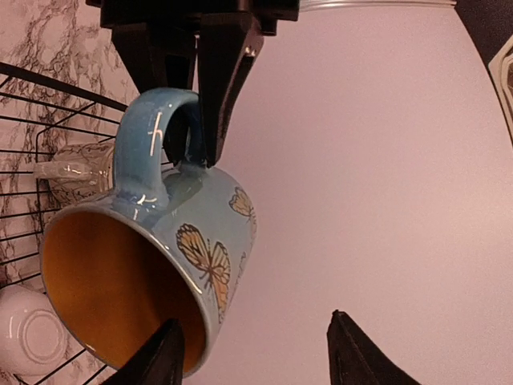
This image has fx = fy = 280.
(1) can u tell if the mug at 172,249 is left or right of gripper
Solution: left
